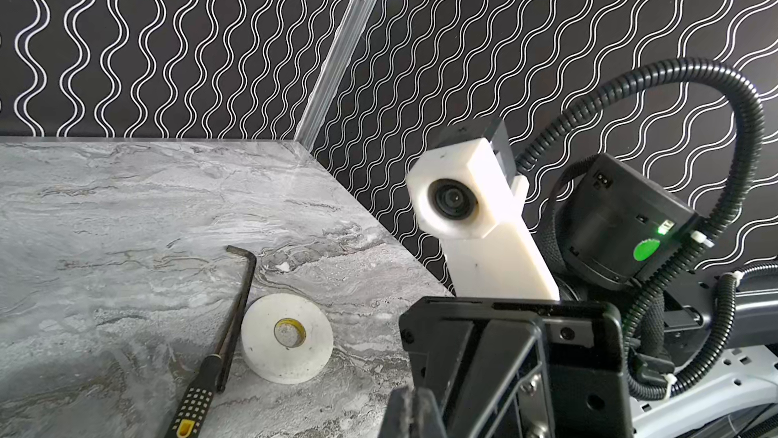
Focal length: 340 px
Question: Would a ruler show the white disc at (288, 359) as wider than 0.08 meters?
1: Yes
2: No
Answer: 1

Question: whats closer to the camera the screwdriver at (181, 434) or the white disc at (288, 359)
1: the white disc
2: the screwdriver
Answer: 2

